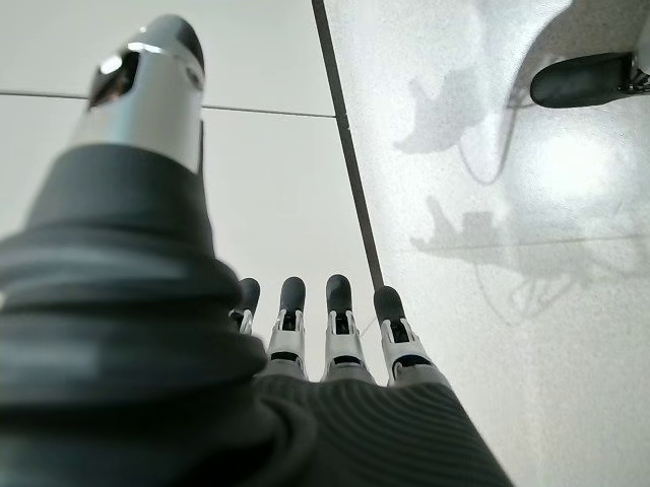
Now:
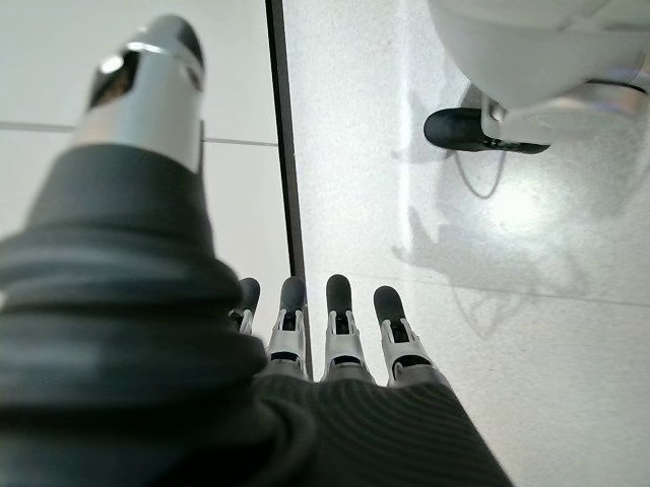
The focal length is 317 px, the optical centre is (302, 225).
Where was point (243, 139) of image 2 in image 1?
[301, 111]
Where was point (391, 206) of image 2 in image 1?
[475, 162]
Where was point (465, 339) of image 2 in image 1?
[594, 303]
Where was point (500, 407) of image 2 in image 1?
[648, 377]
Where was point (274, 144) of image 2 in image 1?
[331, 116]
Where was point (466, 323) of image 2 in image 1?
[593, 283]
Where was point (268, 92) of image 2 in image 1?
[318, 60]
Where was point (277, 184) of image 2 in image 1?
[340, 159]
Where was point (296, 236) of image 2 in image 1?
[363, 217]
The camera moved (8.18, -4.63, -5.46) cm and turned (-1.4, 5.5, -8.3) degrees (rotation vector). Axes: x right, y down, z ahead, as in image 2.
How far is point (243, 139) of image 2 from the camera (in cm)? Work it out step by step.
Match in image 1: (301, 111)
Lens distortion: small
Corrected for the turn = (301, 111) rotated by (1.4, -5.5, 8.3) degrees = (288, 101)
Disparity in x = 288 - 243 = 45 px
Pixels from centre = 288 - 302 = -14 px
Depth = (focal length · move right - pixels from centre · move ahead) / disparity = (317 · 8.18 - (-14) · (-5.46)) / 45 = (2593.06 - 76.44) / 45 = 2516.62 / 45 = 55.9 cm
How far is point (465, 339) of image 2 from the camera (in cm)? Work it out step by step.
Match in image 1: (594, 303)
Lens distortion: too large to triangulate
Depth ≈ 64.4 cm
